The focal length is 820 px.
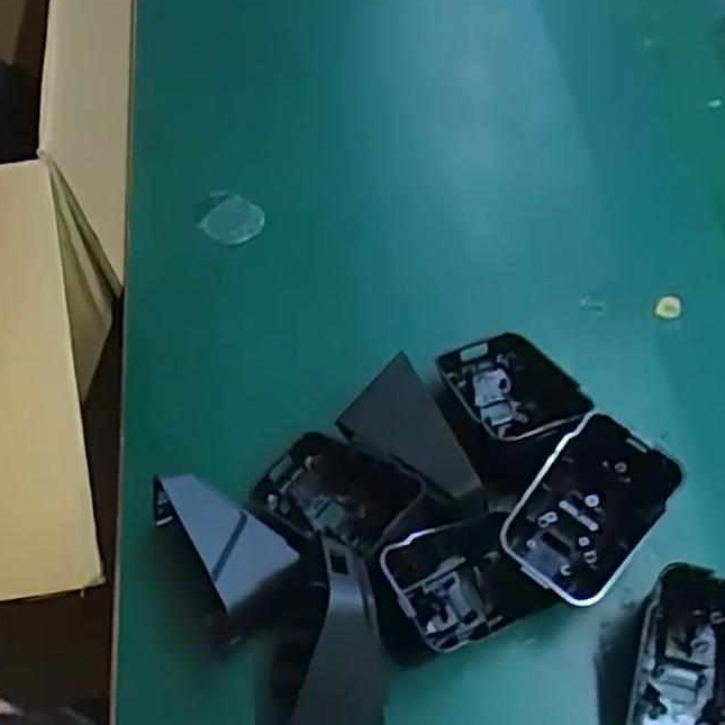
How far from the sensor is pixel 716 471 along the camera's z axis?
367 millimetres

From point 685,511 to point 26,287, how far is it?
1.020ft

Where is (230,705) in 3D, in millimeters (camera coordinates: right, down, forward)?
(-50, 132, 301)

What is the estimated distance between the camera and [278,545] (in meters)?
0.303

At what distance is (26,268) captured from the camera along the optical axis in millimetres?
367

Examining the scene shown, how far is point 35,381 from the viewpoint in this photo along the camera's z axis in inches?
16.04

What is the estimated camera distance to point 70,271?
1.338ft

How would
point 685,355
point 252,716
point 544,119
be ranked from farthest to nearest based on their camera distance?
point 544,119 → point 685,355 → point 252,716

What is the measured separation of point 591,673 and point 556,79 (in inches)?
12.99

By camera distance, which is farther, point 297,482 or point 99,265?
point 99,265

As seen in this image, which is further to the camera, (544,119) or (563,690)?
(544,119)

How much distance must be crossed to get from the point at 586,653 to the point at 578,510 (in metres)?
0.056

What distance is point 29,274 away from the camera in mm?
369

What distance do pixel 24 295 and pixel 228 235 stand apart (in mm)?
106

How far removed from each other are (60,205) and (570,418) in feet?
0.794

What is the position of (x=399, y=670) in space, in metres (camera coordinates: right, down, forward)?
(0.014, 0.119, 0.309)

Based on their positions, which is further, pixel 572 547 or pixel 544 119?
pixel 544 119

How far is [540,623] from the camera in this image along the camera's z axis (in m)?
0.326

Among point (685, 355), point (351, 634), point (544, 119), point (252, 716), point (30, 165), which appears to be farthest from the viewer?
point (544, 119)

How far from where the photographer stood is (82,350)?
444mm

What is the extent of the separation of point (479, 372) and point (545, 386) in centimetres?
3.7

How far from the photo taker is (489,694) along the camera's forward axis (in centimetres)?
31.2

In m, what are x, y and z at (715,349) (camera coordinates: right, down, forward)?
(0.160, -0.005, 0.389)
